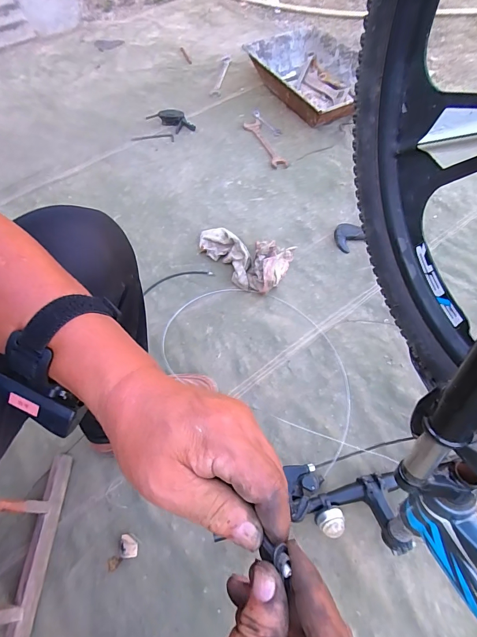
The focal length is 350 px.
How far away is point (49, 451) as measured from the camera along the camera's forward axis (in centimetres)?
69.4

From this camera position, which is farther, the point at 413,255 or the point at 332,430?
the point at 332,430

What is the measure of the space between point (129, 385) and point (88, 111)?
1.347 meters

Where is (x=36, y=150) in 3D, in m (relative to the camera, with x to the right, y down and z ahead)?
(-0.683, -0.566, 1.179)

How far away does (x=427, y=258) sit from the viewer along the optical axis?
35.9 cm

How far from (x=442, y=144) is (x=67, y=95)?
1486 millimetres

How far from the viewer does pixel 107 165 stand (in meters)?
1.102

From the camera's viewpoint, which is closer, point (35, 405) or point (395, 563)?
point (35, 405)

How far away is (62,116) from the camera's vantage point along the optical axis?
1.261 m

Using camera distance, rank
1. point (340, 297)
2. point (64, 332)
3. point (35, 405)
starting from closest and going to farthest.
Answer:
point (64, 332) < point (35, 405) < point (340, 297)

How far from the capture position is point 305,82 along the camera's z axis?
3.763 ft

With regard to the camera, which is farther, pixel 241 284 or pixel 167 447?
pixel 241 284

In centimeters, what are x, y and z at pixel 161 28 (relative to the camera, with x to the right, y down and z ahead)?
(-32.5, -123.0, 148.2)

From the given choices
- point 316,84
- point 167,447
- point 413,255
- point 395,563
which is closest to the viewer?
point 167,447

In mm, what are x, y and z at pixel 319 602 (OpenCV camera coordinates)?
(39, 135, 166)

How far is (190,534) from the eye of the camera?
2.003ft

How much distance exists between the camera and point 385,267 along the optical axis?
396 mm

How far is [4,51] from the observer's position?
4.953 ft

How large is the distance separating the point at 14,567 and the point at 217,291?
65.5 centimetres

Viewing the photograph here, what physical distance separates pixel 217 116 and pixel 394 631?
4.402 ft

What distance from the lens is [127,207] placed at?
3.261 feet

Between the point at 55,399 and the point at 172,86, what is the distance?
139.1 centimetres

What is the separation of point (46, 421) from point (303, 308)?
634 mm
